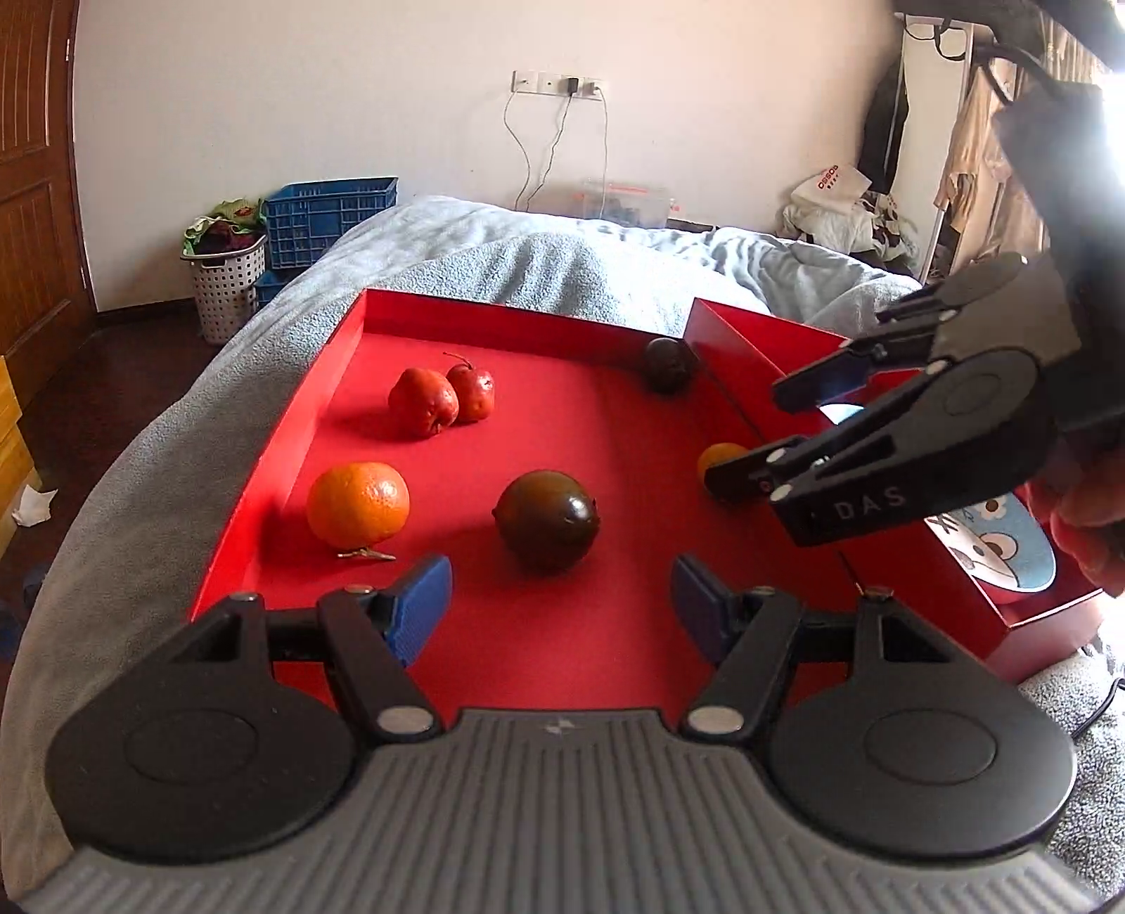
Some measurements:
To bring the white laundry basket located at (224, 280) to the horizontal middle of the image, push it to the right.
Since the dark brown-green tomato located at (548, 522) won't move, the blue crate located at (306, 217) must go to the right in the image to meet it.
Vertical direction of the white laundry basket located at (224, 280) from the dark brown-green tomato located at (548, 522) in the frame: up
